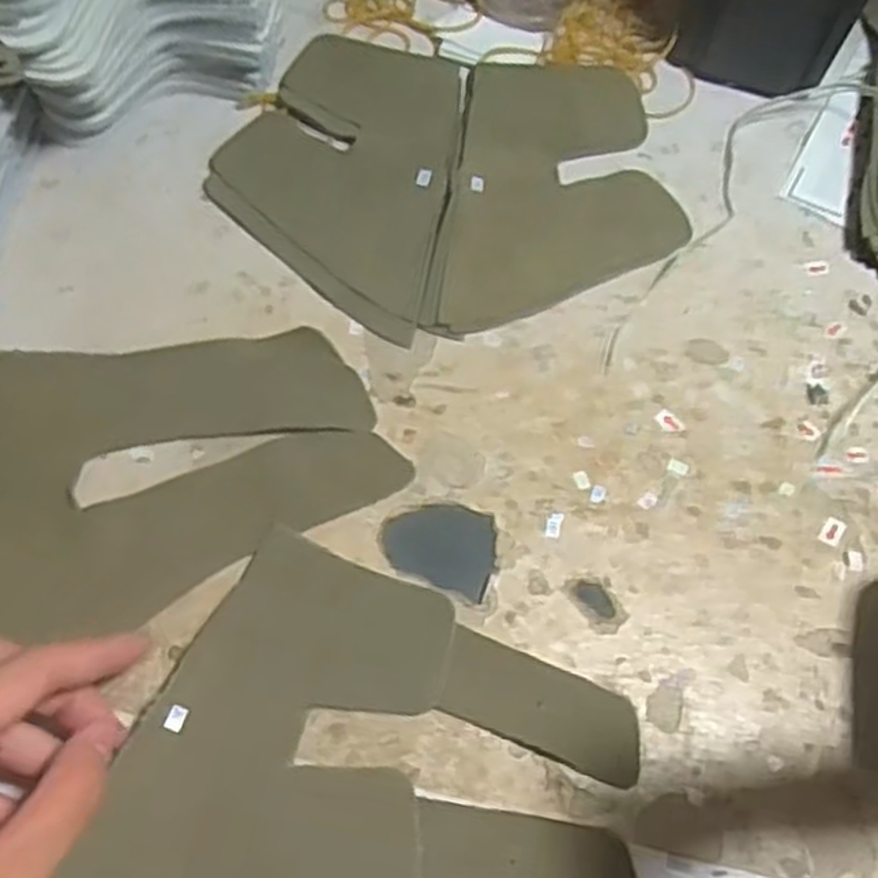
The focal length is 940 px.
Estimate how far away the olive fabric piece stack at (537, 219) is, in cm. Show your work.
Edge pixels: (485, 63), (485, 331)
True span ≈ 12.0 cm
Apparent span = 331 − 63 = 268 px
Distance from the camera = focal length × true span ÷ apparent span = 940 × 12.0 ÷ 268 = 42.1 cm
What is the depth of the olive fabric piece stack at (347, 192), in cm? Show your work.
Edge pixels: (447, 60), (386, 341)
True span ≈ 12.9 cm
Apparent span = √((447 − 386)² + (341 − 60)²) = 288 px
Distance from the camera = focal length × true span ÷ apparent span = 940 × 12.9 ÷ 288 = 42.1 cm
